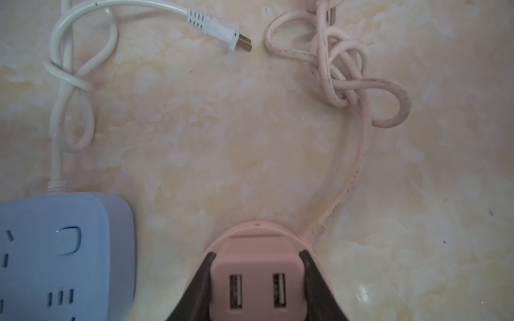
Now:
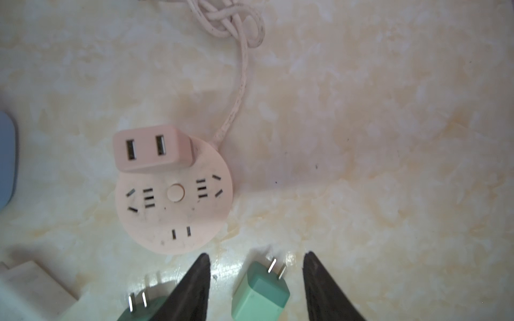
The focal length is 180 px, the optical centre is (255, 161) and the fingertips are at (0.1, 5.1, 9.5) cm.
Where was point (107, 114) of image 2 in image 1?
[228, 182]
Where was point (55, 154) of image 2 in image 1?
[175, 240]
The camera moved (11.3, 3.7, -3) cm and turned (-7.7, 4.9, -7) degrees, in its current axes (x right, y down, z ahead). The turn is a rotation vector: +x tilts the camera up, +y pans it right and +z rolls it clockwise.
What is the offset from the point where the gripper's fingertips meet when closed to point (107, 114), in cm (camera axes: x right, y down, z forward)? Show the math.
In image 1: (228, 182)
Lens distortion: small
Corrected for the turn = (228, 182) rotated by (7.7, -4.9, 7) degrees = (211, 153)
Disparity in x = 211 - 107 = 104 px
Pixels from centre = 211 - 255 = -44 px
Depth = (focal length · move right - pixels from centre · move ahead) / disparity = (180 · 11.3 - (-44) · (-3)) / 104 = (2034 - 132) / 104 = 1902 / 104 = 18.3 cm
Right of the camera ≈ -15.0 cm
Down from the camera ≈ -4.5 cm
From the fingertips = (right, down, depth) - fingertips = (-15.0, -4.5, 18.3) - (0.1, 5.1, 9.5) = (-15.1, -9.6, 8.8) cm
Would the fingertips close on that exact spot? no
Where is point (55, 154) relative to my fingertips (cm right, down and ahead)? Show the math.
In image 1: (175, 240)
Lens distortion: small
Corrected for the turn = (175, 240) rotated by (7.7, -4.9, 7) degrees = (152, 204)
Disparity in x = 152 - 55 = 97 px
Pixels from centre = 152 - 255 = -103 px
Depth = (focal length · move right - pixels from centre · move ahead) / disparity = (180 · 11.3 - (-103) · (-3)) / 97 = (2034 - 309) / 97 = 1725 / 97 = 17.8 cm
Right of the camera = (x - centre x) · depth / focal length = (55 - 255) · 17.8 / 180 = -19.8 cm
Down from the camera = (y - centre y) · depth / focal length = (154 - 161) · 17.8 / 180 = -0.7 cm
From the fingertips = (right, down, depth) - fingertips = (-19.8, -0.7, 17.8) - (0.1, 5.1, 9.5) = (-19.9, -5.8, 8.3) cm
Would the fingertips close on that exact spot? no
